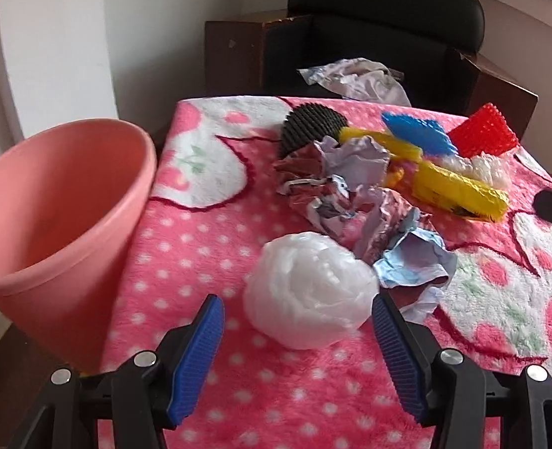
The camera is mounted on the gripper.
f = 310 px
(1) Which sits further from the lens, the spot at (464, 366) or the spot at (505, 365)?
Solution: spot at (505, 365)
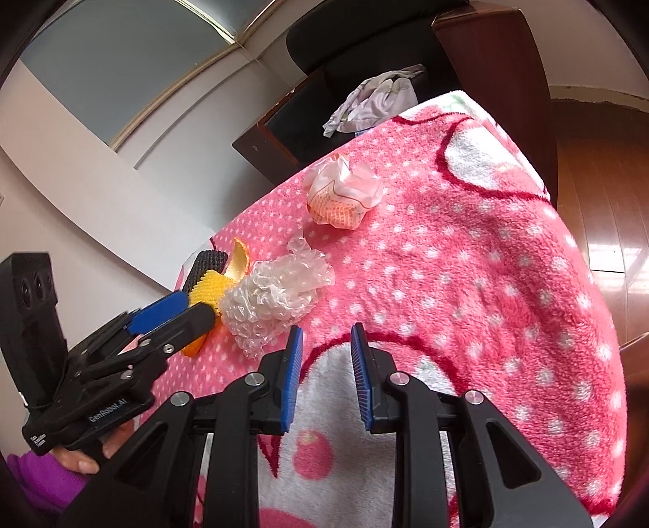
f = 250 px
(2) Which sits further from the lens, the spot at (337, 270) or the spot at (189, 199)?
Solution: spot at (189, 199)
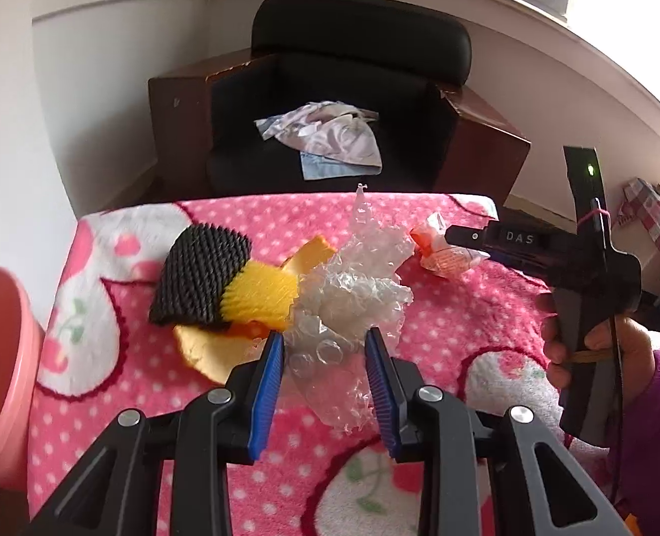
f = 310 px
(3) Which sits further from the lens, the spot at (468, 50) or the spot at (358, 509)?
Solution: spot at (468, 50)
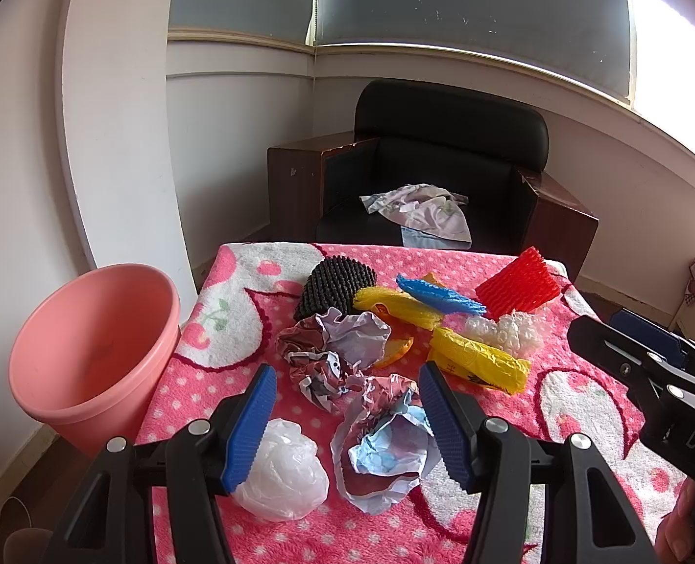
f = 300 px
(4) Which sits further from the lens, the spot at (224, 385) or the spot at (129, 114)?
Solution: spot at (129, 114)
